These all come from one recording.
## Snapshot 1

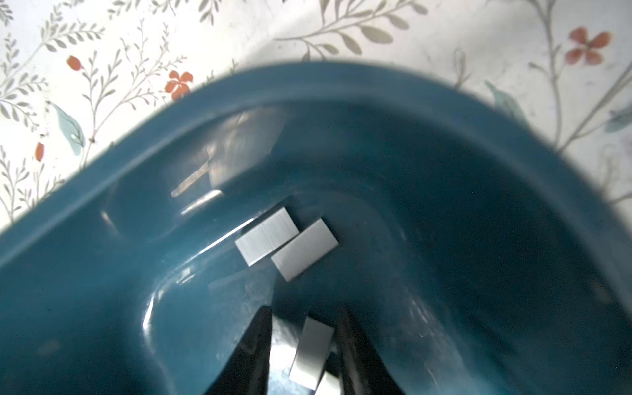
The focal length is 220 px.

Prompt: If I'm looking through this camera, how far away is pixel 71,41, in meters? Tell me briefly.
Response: Looks like 0.118 m.

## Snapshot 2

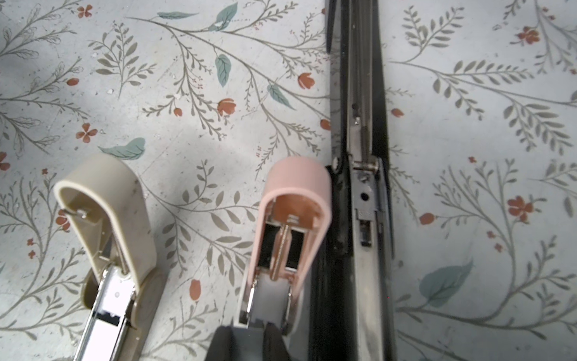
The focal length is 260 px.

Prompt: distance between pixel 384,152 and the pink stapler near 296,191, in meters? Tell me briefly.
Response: About 0.072 m apart.

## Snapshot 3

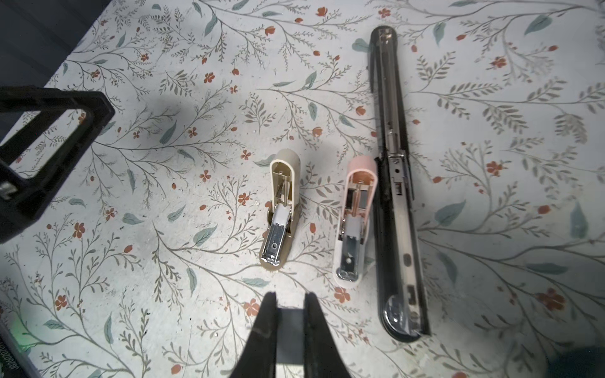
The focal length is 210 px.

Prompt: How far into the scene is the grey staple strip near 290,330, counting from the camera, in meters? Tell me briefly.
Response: About 0.079 m from the camera.

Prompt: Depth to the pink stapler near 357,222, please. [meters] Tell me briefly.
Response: It's about 0.185 m away.

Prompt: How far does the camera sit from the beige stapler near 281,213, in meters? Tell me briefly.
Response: Maybe 0.204 m.

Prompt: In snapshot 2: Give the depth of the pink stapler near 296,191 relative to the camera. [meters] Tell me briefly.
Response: About 0.077 m from the camera.

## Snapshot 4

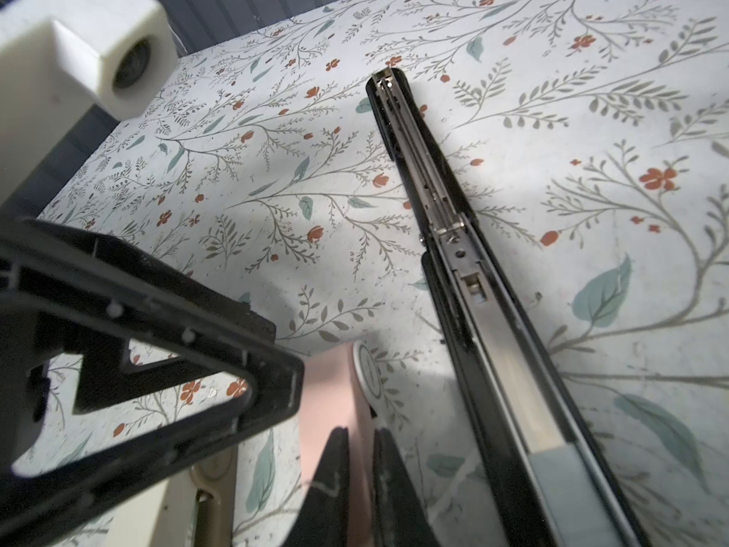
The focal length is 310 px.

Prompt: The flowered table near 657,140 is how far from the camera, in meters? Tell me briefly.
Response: Roughly 0.147 m.

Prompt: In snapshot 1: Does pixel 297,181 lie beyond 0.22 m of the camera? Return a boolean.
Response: false

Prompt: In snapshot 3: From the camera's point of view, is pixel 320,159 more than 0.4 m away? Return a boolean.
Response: false

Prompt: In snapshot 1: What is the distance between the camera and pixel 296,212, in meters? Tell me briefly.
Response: Its depth is about 0.094 m.

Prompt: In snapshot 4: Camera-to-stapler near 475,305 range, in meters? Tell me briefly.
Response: That's 0.112 m.

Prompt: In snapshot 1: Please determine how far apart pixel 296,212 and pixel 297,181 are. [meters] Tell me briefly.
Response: They're about 0.013 m apart.

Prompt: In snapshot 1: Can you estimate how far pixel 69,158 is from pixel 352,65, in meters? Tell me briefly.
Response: My estimate is 0.154 m.

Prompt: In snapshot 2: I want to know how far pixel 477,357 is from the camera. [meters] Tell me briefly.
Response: Somewhere near 0.137 m.

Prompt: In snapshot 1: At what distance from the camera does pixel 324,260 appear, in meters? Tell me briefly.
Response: I'd say 0.094 m.

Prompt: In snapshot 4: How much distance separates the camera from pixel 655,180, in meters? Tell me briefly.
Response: It's roughly 0.138 m from the lens.

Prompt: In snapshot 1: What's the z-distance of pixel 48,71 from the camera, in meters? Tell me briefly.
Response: It's roughly 0.121 m from the lens.

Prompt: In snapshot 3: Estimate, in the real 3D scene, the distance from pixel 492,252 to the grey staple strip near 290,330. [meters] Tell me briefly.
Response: Approximately 0.204 m.

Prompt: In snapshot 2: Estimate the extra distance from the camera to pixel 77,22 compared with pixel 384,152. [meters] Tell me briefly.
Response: About 0.036 m.

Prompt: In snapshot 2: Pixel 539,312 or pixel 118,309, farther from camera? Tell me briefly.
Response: Pixel 539,312 is further.

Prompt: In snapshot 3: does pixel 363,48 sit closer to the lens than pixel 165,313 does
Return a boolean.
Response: false

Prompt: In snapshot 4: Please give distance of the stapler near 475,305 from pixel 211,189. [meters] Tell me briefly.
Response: They're about 0.255 m apart.

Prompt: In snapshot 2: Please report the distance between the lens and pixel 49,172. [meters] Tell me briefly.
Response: It's about 0.136 m away.

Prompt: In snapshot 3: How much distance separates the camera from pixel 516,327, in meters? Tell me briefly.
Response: The depth is 0.168 m.

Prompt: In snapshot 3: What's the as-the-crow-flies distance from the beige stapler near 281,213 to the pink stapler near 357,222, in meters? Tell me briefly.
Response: The distance is about 0.070 m.

